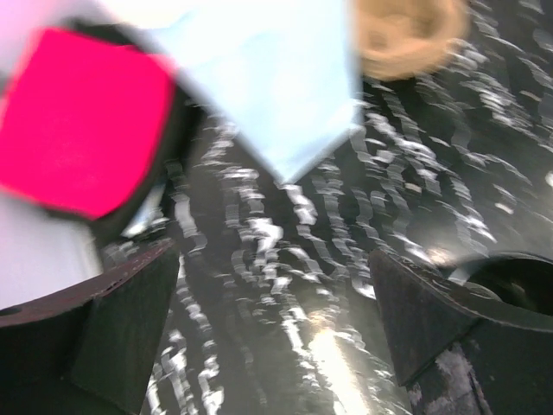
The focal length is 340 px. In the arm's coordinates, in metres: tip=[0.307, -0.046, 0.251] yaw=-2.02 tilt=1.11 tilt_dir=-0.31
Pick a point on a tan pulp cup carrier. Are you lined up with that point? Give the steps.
Tan pulp cup carrier: pixel (416, 47)
Where the gripper would land if lowered vertically: (331, 275)
Gap right in the picture ≈ 0.094 m
Gap up in the picture ≈ 0.214 m
Picture right, in the arm's axes = (cos(yaw), sin(yaw)) = (cos(-2.02), sin(-2.02)) = (-0.434, -0.901)
Picture up, in the arm's axes = (-sin(yaw), cos(yaw)) = (0.901, -0.434)
Move = gap right × picture right + gap up × picture up = 0.094 × (-0.434, -0.901) + 0.214 × (0.901, -0.434) = (0.152, -0.178) m
Goal = tip + move = (0.307, -0.046) + (0.152, -0.178) = (0.459, -0.224) m
Distance to move = √(0.152² + (-0.178)²) = 0.234 m
Lined up (within 0.02 m)? 0.234 ≥ 0.02, so no
